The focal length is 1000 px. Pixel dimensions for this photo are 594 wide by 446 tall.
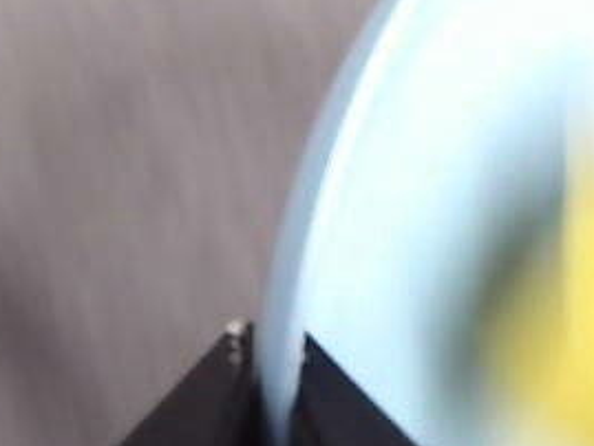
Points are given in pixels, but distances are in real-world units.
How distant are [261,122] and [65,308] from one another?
11.7 centimetres

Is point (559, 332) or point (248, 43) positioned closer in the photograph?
point (559, 332)

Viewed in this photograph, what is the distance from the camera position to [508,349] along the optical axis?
192mm

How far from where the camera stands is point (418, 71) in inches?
6.63

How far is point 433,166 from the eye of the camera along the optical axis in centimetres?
17.4

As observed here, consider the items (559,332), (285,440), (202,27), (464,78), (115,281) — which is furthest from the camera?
(202,27)

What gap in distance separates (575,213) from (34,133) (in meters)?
0.21

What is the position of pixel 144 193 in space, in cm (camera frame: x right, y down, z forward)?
(-5.5, -1.1, 36.0)

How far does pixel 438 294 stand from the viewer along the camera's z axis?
178 mm

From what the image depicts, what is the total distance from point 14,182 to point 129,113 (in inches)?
2.16

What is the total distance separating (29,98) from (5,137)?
0.066ft

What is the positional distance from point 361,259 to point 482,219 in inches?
1.35

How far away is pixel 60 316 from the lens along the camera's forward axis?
1.068ft

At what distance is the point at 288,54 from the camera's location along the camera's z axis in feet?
1.39

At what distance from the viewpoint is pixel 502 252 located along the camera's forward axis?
0.19 m

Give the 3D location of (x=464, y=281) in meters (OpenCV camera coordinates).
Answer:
(0.030, 0.010, 0.183)

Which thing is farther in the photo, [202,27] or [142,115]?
[202,27]

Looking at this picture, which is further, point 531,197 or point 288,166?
point 288,166

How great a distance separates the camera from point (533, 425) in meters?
0.19

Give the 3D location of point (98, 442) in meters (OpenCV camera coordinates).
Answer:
(-0.062, 0.068, 0.315)

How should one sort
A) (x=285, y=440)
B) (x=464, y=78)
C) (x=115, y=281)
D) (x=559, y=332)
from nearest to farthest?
(x=285, y=440), (x=464, y=78), (x=559, y=332), (x=115, y=281)

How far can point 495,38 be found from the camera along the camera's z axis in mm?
180

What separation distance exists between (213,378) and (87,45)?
0.29 m
